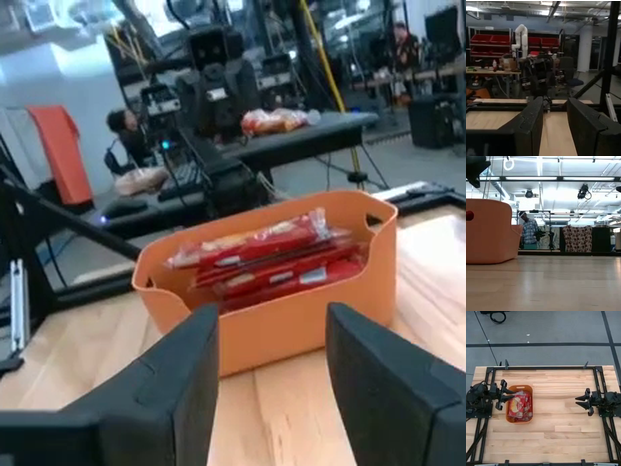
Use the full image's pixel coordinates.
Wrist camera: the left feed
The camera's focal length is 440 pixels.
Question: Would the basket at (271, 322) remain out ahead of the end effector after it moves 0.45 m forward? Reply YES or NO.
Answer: NO.

